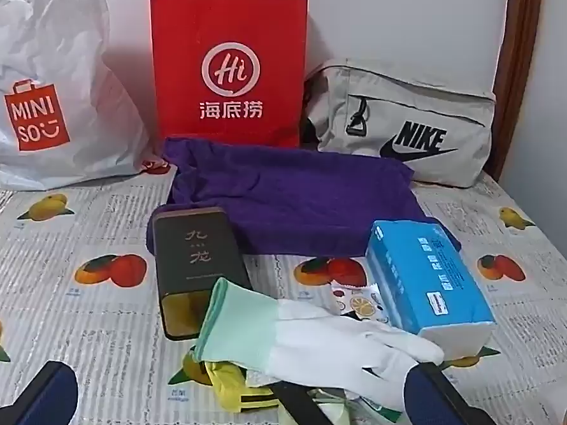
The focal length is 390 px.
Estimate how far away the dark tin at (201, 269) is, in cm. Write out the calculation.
Actual span ≈ 7.9 cm
Edges: (156, 277), (244, 263)
Span in pixels = √((244 - 156)² + (277 - 263)²) = 89 px
Depth = focal length × actual span / span in pixels = 390 × 7.9 / 89 = 34.6 cm
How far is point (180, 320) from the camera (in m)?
0.340
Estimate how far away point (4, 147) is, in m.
0.492
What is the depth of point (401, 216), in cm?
51.1
